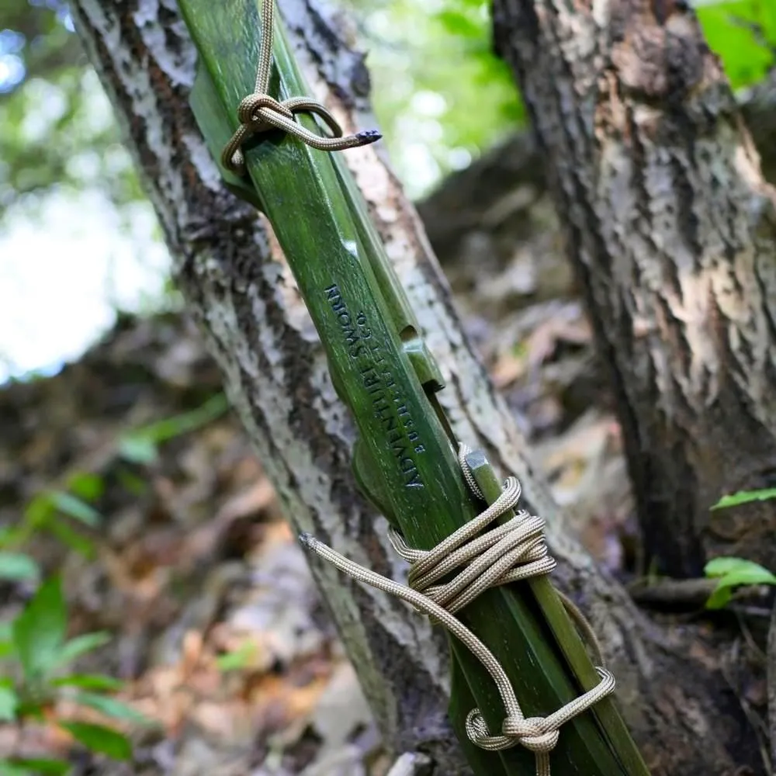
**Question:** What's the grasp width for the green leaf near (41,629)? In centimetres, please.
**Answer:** 2.6 cm.

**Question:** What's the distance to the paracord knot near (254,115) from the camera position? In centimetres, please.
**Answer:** 30.6 cm.

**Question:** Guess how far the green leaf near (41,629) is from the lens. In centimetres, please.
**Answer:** 56.9 cm.

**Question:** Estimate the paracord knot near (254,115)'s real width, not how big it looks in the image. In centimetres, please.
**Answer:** 1.4 cm.

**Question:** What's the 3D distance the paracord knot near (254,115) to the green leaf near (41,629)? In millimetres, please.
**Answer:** 358 mm.

